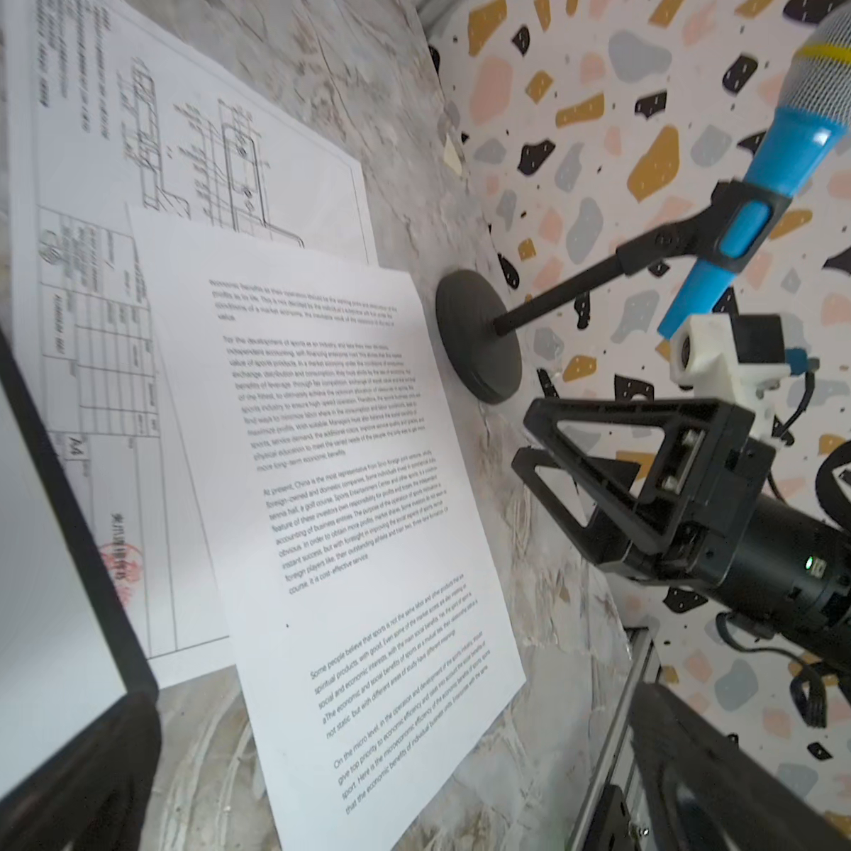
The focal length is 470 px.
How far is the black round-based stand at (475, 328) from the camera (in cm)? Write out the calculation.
Actual span ~ 10.9 cm
Edge pixels: (452, 272), (504, 400)
Span in pixels = sqrt((504 - 452)**2 + (400 - 272)**2) = 138 px
Distance from the camera = focal length * actual span / span in pixels = 470 * 10.9 / 138 = 37.1 cm
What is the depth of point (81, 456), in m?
0.169
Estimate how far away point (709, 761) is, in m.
0.072
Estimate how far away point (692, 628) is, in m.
0.541
